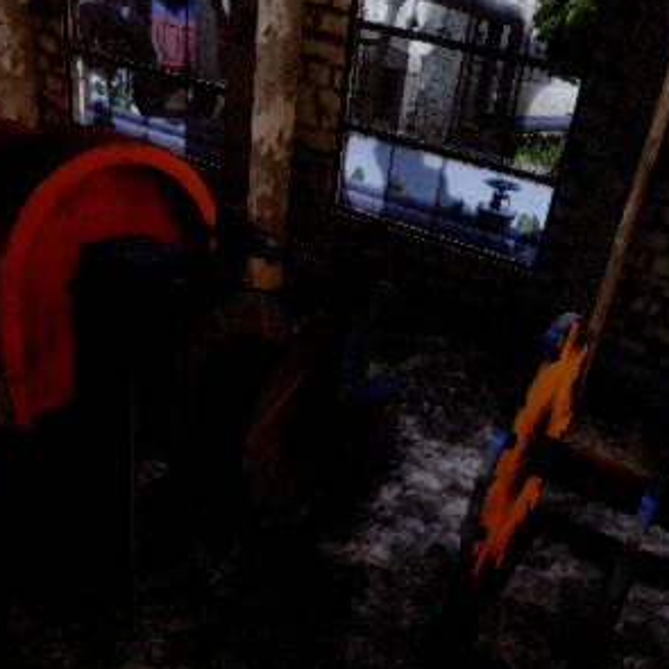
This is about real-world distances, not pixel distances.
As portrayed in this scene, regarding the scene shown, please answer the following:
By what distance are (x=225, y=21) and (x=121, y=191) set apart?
22335 millimetres

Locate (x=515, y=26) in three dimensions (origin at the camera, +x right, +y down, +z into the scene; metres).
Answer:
(7.69, -12.13, 31.18)

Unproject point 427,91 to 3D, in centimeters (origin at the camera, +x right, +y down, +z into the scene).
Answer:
(446, -1025, 3383)

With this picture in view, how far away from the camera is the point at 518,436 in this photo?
4344 millimetres

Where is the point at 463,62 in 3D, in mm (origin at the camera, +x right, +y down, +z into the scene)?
(5879, -11216, 32870)

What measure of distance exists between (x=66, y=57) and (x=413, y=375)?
22.9ft

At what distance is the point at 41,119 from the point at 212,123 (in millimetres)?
6531

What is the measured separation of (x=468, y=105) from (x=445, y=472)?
30.5m

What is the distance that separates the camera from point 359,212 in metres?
9.53

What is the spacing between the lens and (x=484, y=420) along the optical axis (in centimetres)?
772

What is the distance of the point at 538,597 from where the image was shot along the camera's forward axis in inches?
202

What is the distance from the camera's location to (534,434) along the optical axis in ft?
15.2

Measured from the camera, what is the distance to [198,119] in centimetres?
1816

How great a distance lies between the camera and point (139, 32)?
17222 mm

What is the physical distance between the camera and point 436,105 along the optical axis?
111 feet

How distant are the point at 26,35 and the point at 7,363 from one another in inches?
292

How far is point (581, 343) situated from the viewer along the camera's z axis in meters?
4.84
